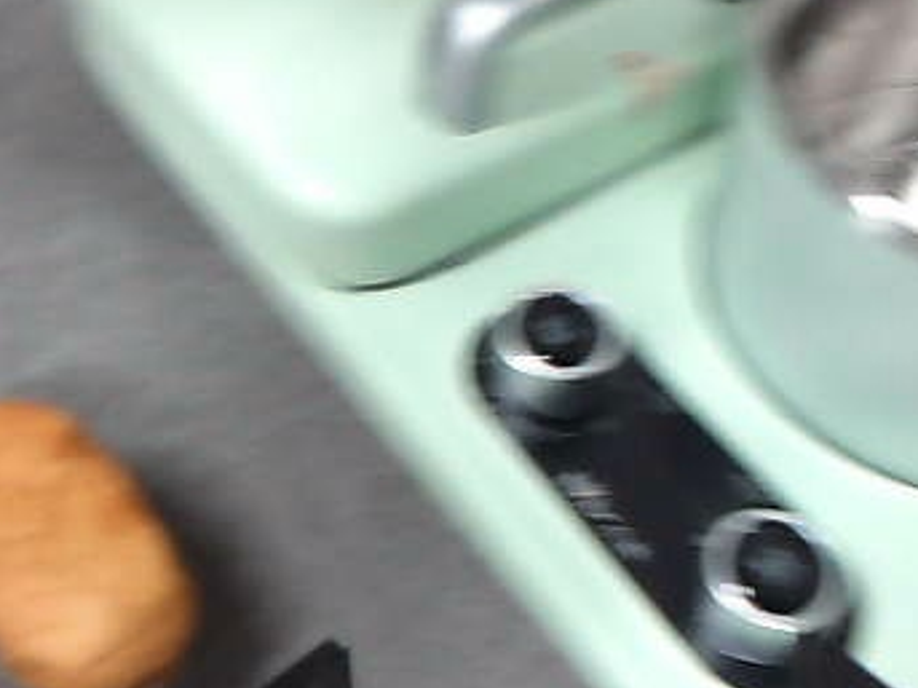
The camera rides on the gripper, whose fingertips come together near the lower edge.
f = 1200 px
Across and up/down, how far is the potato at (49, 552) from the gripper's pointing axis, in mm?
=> 133 left; 78 down
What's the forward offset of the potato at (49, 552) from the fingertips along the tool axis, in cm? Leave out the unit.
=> 16.8
